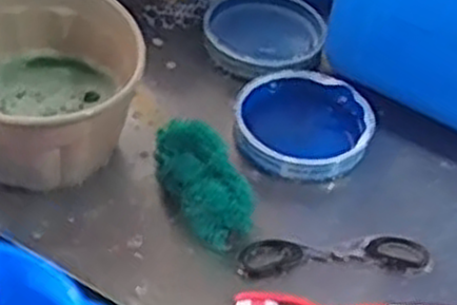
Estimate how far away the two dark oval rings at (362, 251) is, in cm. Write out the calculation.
Opposite edges: (236, 260), (428, 252)
True size across the line of sight ≈ 15.0 cm
Size in pixels = √((428 − 236)² + (260 − 252)²) = 192 px
Focal length ≈ 820 px
Depth = focal length × true size ÷ size in pixels = 820 × 15.0 ÷ 192 = 64.1 cm
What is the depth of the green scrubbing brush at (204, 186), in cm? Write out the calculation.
Opposite edges: (164, 124), (239, 249)
True size across the line of sight ≈ 11.7 cm
Size in pixels = √((239 − 164)² + (249 − 124)²) = 146 px
Depth = focal length × true size ÷ size in pixels = 820 × 11.7 ÷ 146 = 65.7 cm
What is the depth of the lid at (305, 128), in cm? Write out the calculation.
Opposite edges: (233, 127), (375, 127)
True size across the line of sight ≈ 12.5 cm
Size in pixels = 375 − 233 = 142 px
Depth = focal length × true size ÷ size in pixels = 820 × 12.5 ÷ 142 = 72.2 cm
